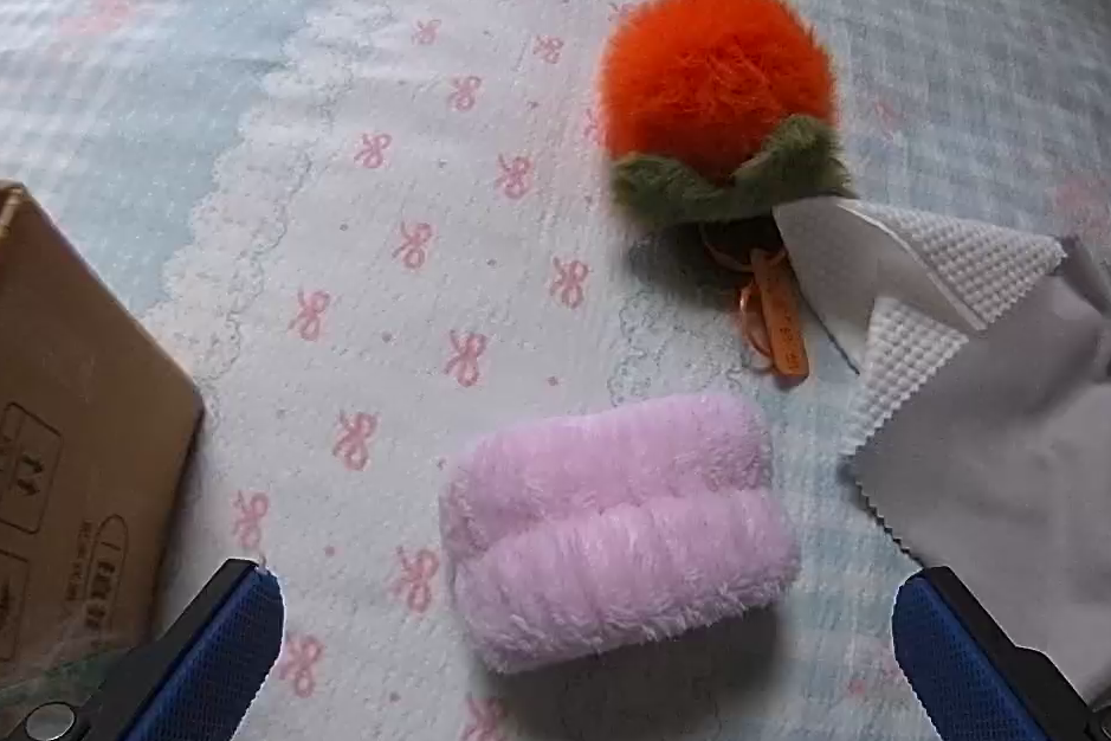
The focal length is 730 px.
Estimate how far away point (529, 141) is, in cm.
22.9
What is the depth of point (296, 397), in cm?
18.8
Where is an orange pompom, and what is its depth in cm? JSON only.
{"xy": [705, 68], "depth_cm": 18.4}
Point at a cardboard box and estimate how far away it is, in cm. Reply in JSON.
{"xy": [47, 452], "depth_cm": 11.3}
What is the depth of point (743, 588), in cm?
14.0
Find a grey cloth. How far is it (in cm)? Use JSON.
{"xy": [1060, 468], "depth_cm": 19.1}
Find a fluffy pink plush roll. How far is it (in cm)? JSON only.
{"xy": [600, 533], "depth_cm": 13.7}
